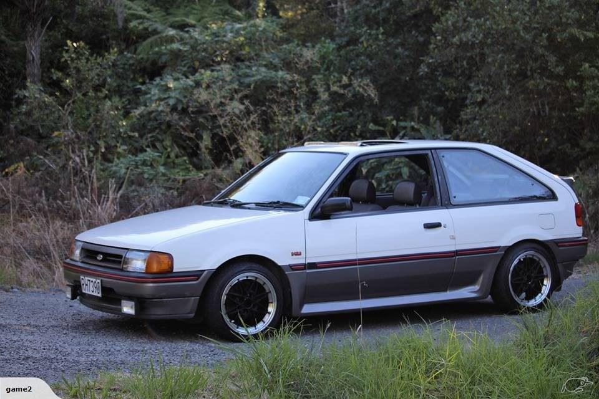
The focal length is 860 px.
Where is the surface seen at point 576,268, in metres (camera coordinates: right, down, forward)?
(3.44, 0.86, 10.66)

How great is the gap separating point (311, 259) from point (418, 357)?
2119 millimetres

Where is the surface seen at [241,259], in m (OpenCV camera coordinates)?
(-0.46, 0.47, 6.70)

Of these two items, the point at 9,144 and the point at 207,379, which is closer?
the point at 207,379

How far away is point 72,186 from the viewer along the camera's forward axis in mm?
13000

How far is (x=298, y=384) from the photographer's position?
4617 mm

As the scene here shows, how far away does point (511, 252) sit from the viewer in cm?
775

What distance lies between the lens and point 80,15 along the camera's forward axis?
22.3 metres

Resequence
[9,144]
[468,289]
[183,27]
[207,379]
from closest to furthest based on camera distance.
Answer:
[207,379] < [468,289] < [9,144] < [183,27]

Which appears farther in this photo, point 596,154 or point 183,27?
point 183,27

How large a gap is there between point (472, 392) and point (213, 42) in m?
15.0

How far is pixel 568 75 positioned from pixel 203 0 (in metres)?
13.4

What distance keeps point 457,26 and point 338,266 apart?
28.9ft

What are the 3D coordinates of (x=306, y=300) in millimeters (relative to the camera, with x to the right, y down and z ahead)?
(53, 814, 6930)

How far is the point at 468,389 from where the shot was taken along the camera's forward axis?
184 inches

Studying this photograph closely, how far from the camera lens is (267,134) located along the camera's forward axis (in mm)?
17203

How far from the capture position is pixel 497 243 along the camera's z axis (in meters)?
7.64

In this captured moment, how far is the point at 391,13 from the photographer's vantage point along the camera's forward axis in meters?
18.1

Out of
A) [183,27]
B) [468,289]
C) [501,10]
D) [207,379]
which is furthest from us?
[183,27]

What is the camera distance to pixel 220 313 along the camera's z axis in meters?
6.55

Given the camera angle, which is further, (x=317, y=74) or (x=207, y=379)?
(x=317, y=74)

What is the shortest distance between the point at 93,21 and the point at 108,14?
0.45 m

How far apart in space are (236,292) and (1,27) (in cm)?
1579
